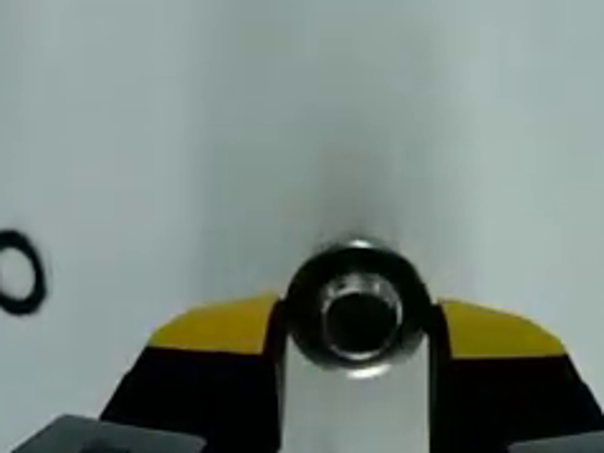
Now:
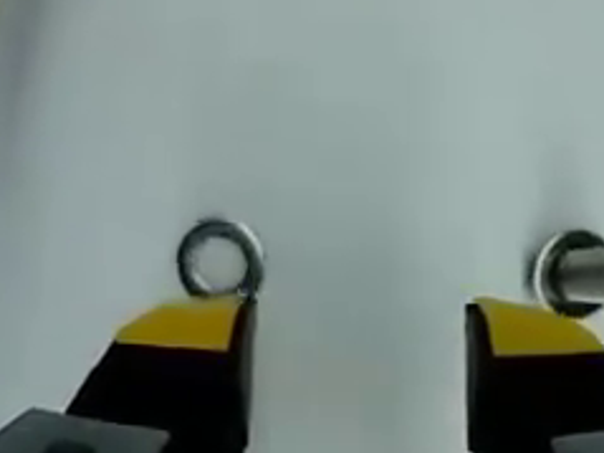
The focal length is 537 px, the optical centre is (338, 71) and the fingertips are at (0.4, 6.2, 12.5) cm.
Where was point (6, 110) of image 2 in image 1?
out of view
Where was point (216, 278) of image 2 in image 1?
[16, 288]
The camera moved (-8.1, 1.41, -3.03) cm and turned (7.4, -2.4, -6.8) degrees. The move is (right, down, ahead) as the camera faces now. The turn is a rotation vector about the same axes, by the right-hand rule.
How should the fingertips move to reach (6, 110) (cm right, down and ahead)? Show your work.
Match in image 1: out of view, so can't triangulate
Depth ≈ 22.7 cm
Right of the camera ≈ -16.3 cm
Down from the camera ≈ 1.9 cm
Offset = (right, down, depth) − fingertips = (-16.3, 1.9, 22.7) − (0.4, 6.2, 12.5) = (-16.7, -4.3, 10.2) cm
If I closed now, would that point be between the fingertips? no
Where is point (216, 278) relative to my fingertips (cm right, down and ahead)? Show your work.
Match in image 1: (16, 288)
Lens distortion: too large to triangulate
Depth ≈ 19.9 cm
Right of the camera ≈ -4.8 cm
Down from the camera ≈ 8.3 cm
Offset = (right, down, depth) − fingertips = (-4.8, 8.3, 19.9) − (0.4, 6.2, 12.5) = (-5.2, 2.1, 7.4) cm
If I closed now, would that point be between the fingertips? no
